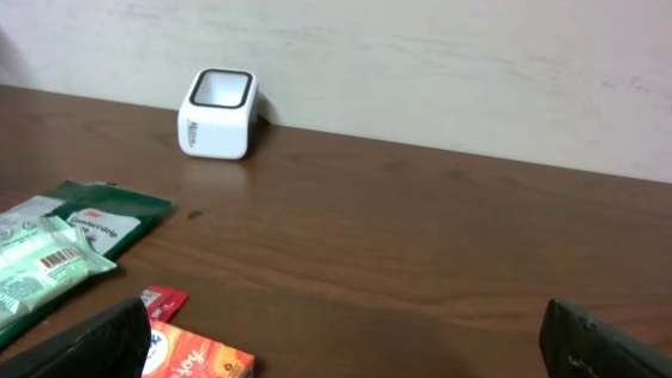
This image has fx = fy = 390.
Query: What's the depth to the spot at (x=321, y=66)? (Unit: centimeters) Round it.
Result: 57 centimeters
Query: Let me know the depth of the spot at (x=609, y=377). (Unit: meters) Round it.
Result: 0.07 meters
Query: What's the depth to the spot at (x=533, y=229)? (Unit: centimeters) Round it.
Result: 44 centimeters
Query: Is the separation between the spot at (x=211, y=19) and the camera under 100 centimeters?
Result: yes
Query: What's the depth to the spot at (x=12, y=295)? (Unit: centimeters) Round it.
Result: 26 centimeters
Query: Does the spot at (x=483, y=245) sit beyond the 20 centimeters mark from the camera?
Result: yes
